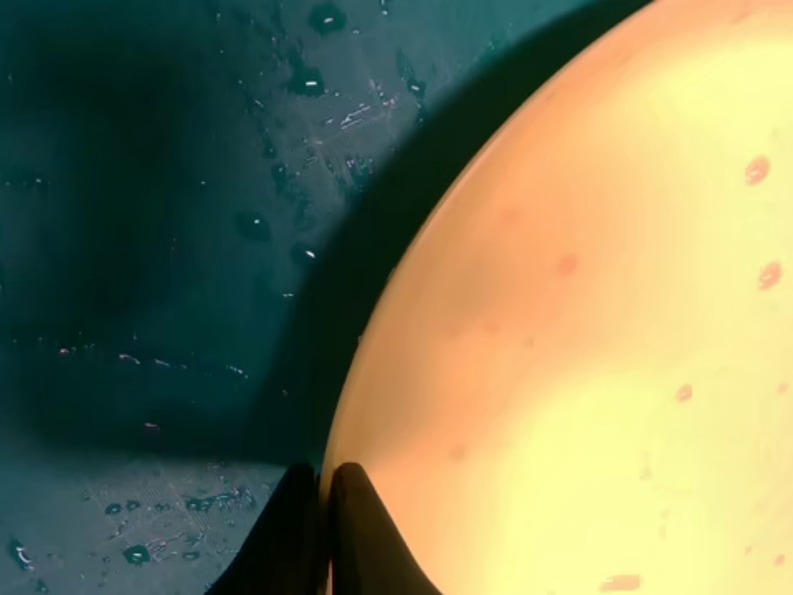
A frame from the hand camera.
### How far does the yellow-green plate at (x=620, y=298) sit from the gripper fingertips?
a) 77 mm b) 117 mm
a) 77 mm

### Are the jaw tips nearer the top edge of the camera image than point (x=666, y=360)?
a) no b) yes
a) no

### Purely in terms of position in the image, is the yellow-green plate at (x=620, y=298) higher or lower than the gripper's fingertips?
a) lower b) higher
b) higher

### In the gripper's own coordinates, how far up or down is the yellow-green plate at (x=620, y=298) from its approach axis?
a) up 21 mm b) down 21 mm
a) up 21 mm

